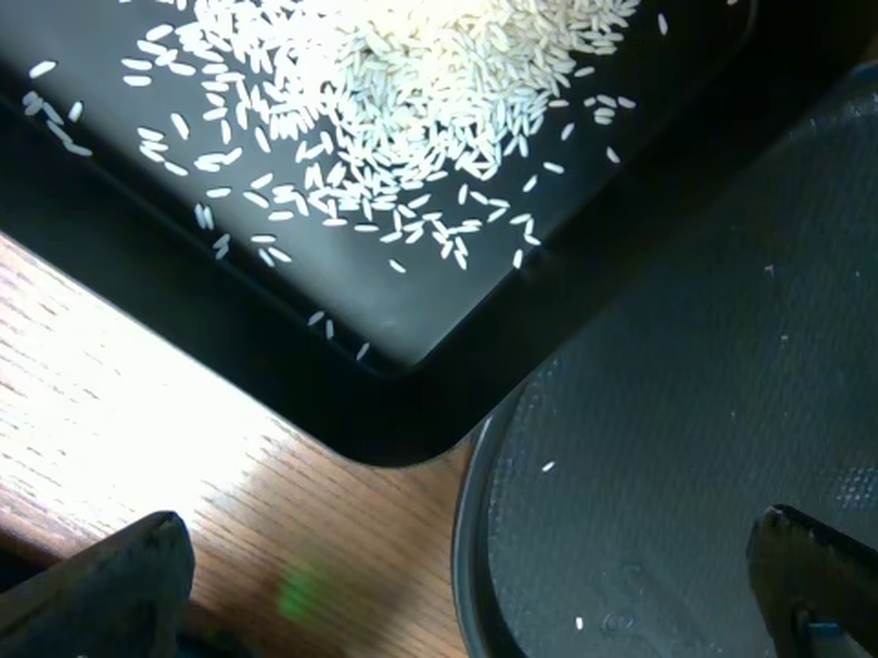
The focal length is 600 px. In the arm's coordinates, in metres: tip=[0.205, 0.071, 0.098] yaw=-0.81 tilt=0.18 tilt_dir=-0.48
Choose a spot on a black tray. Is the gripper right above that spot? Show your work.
Black tray: pixel (461, 328)
Spot straight below the gripper: (416, 305)
Offset right in the image ≈ 0.015 m
Offset up in the image ≈ -0.009 m
Image right, in the arm's axes = (cos(yaw), sin(yaw)) = (cos(-0.81), sin(-0.81)) = (0.689, -0.724)
Image up, in the arm's axes = (-sin(yaw), cos(yaw)) = (0.724, 0.689)
Move = offset right × image right + offset up × image up = 0.015 × (0.689, -0.724) + (-0.009) × (0.724, 0.689) = (0.004, -0.017) m
New position = tip + move = (0.205, 0.071) + (0.004, -0.017) = (0.209, 0.054) m
Length of the move = √(0.004² + (-0.017)²) = 0.017 m
Lined up (within 0.02 m)? 0.017 < 0.02, so yes
